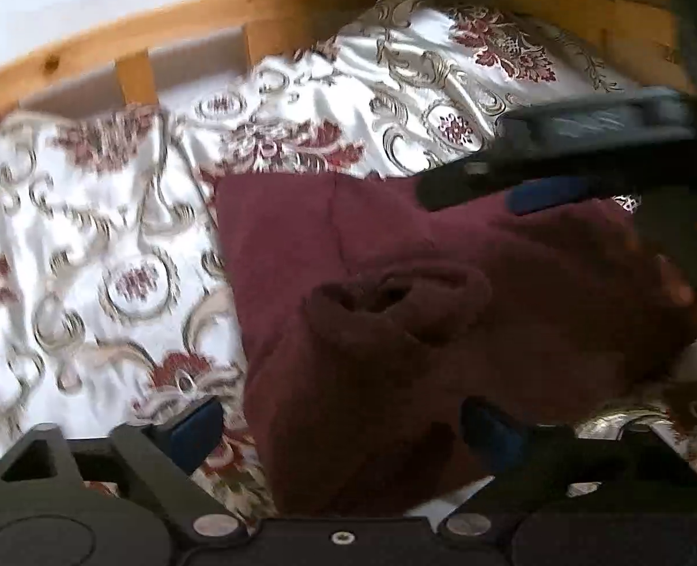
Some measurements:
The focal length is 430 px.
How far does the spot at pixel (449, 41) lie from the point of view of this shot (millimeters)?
463 mm
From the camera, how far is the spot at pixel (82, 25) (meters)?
0.436 m
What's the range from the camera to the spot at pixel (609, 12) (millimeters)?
425 mm
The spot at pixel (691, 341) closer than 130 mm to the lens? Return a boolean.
false
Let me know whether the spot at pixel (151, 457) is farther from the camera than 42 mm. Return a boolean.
true
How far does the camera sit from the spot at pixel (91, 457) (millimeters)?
78 mm
